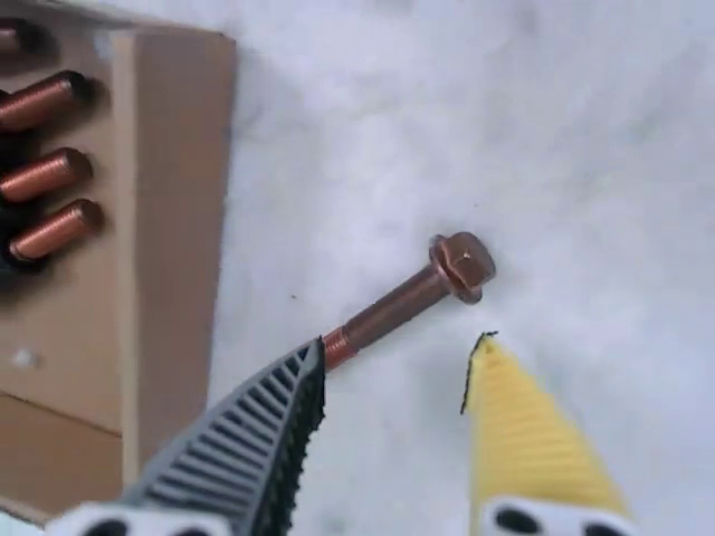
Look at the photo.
Check: the bolt at <409, 293> nearer than 10 inches to camera? Return JSON.
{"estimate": true}
Quick one: how much further out is the point at <41, 375> than the point at <521, 461> (inches)? Return JSON.
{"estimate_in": 5.4}
Looking at this photo, is the point at <385, 117> farther from the camera than the point at <421, 428>? Return JSON.
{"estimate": false}
Can you tell me which is farther away, the point at <54, 50> or the point at <231, 441>? Return JSON.
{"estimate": "point at <54, 50>"}
